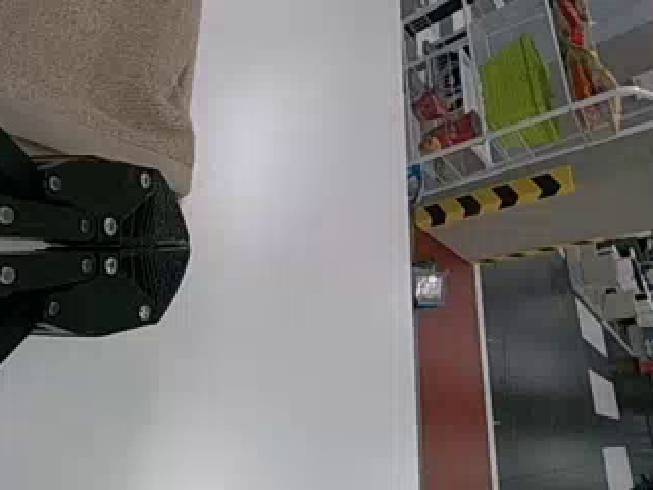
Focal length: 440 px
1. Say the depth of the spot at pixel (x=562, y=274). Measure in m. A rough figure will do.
5.31
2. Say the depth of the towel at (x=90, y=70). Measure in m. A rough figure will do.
0.23
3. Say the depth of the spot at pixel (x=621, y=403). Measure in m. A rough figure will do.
6.37
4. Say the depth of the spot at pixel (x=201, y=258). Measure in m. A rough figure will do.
0.29
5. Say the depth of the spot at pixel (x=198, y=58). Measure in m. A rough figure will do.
0.32
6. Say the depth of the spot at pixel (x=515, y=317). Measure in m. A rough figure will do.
3.50
